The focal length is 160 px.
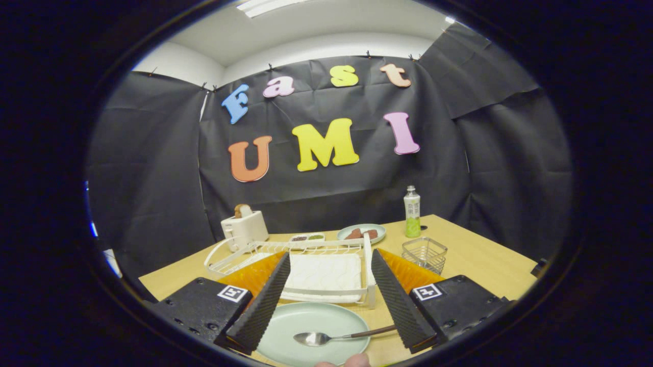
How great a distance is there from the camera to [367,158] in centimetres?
86.9

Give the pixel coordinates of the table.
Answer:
(475,259)

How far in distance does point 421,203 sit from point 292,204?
74.0 cm

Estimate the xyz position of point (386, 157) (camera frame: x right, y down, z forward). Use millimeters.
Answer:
(309, -193, 861)

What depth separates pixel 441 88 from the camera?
756mm

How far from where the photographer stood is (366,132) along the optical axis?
87.2 cm

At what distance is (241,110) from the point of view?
0.899 m

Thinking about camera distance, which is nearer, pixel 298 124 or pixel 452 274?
pixel 452 274

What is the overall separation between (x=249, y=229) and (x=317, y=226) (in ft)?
1.257

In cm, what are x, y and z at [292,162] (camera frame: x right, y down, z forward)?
(-21.8, -15.9, 89.2)

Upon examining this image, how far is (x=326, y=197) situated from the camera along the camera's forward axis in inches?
34.53

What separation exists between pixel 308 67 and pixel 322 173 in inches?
37.02

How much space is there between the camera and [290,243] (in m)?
0.520

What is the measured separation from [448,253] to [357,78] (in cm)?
120.4

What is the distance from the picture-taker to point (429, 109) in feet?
2.718

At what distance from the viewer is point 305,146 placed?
0.889 meters

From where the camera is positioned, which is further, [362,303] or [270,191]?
[270,191]

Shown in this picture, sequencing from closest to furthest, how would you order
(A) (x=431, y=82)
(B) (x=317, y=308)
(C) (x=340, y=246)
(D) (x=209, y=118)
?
(B) (x=317, y=308)
(C) (x=340, y=246)
(A) (x=431, y=82)
(D) (x=209, y=118)
